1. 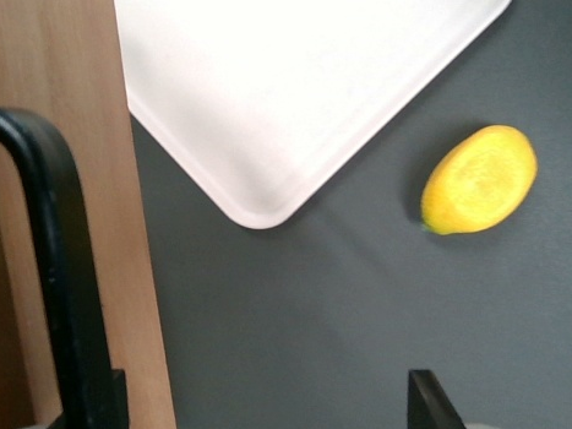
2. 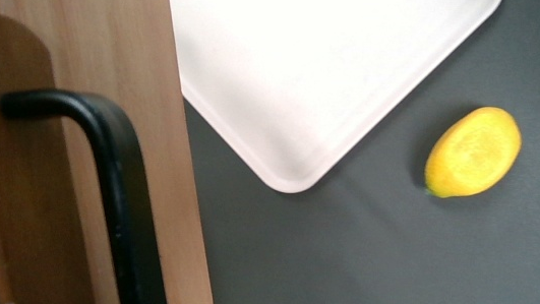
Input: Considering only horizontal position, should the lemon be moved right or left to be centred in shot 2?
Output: Left.
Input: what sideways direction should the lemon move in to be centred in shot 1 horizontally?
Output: Left.
